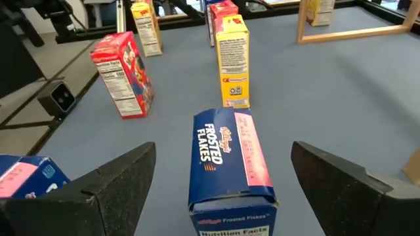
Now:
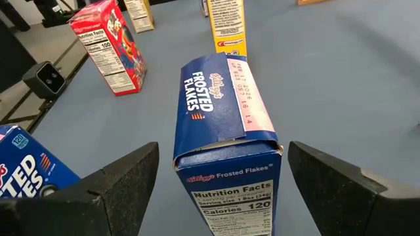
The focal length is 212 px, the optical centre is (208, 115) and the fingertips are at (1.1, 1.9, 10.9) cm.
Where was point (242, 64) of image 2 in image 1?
[247, 119]
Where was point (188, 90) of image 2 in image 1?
[201, 141]
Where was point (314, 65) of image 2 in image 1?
[311, 103]
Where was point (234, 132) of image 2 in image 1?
[239, 186]
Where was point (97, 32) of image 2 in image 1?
[114, 62]
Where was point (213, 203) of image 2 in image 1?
out of view
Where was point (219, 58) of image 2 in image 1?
[228, 111]
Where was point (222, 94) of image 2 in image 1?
[230, 148]
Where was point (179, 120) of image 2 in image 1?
[193, 169]
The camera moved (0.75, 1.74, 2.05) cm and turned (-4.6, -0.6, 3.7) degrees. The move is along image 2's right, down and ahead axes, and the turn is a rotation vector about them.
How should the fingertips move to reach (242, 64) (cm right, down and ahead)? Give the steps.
In image 1: (247, 119)
Lens distortion: small
With the camera's turn undone = (247, 119) rotated by (4.6, 0.6, -3.7) degrees = (249, 99)
Disparity in y = 99 − 64 = 35 px
Pixels from centre = 99 − 115 = -16 px
Depth = (focal length × move down − pixels from centre × move ahead) / disparity = (212 × 1.74 − (-16) × 2.05) / 35 = (368.88 − (-32.8)) / 35 = 401.68 / 35 = 11.5 cm
Right of the camera = (x − centre x) × depth / focal length = (242 − 208) × 11.5 / 212 = 1.8 cm
Down from the camera = (y − centre y) × depth / focal length = (64 − 115) × 11.5 / 212 = -2.8 cm
From the fingertips = (right, down, depth) − fingertips = (1.8, -2.8, 11.5) − (1.1, 1.9, 10.9) = (0.7, -4.7, 0.6) cm
If I closed now, would that point be between the fingertips? no
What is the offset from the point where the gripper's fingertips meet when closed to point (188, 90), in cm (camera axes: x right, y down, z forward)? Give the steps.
In image 1: (201, 141)
Lens distortion: small
With the camera's turn undone = (201, 141) rotated by (4.6, 0.6, -3.7) degrees = (204, 124)
Disparity in y = 124 − 90 = 34 px
Pixels from centre = 124 − 115 = 9 px
Depth = (focal length × move down − pixels from centre × move ahead) / disparity = (212 × 1.74 − 9 × 2.05) / 34 = (368.88 − 18.45) / 34 = 350.43 / 34 = 10.3 cm
Right of the camera = (x − centre x) × depth / focal length = (188 − 208) × 10.3 / 212 = -1.0 cm
Down from the camera = (y − centre y) × depth / focal length = (90 − 115) × 10.3 / 212 = -1.2 cm
From the fingertips = (right, down, depth) − fingertips = (-1.0, -1.2, 10.3) − (1.1, 1.9, 10.9) = (-2.1, -3.1, -0.6) cm
If I closed now, would that point be between the fingertips? no
